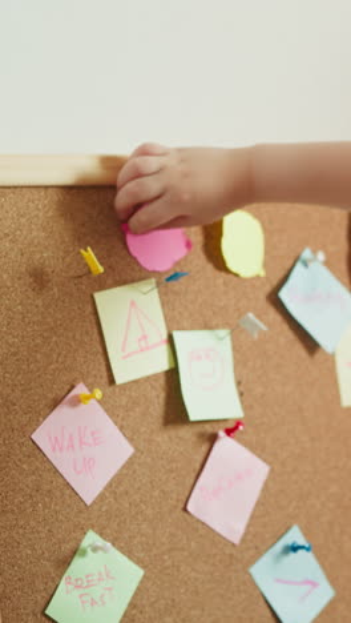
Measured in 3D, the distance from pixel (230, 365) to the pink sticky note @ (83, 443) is 10.5cm.
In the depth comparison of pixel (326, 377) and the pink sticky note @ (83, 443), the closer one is the pink sticky note @ (83, 443).
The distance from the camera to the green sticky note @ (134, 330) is 49.6cm.
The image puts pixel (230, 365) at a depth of 52.9cm.
